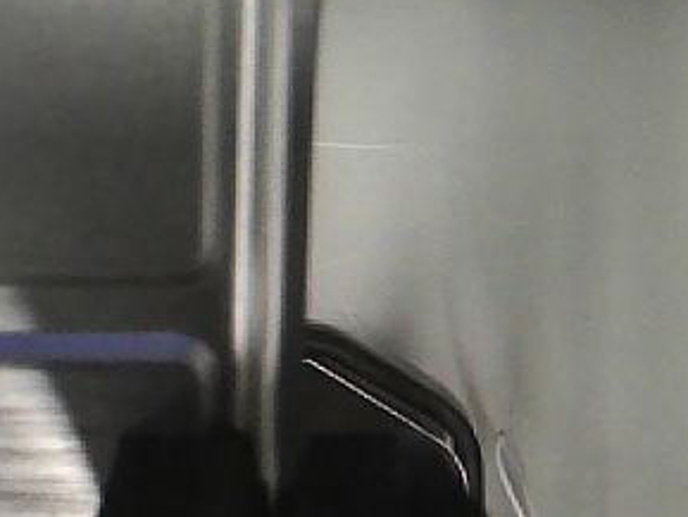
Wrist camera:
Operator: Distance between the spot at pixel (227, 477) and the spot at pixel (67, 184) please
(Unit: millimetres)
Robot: 39
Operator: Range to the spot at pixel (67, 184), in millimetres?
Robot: 123
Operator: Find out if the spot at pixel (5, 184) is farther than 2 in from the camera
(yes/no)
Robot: yes
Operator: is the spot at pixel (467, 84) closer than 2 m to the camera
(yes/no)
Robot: yes
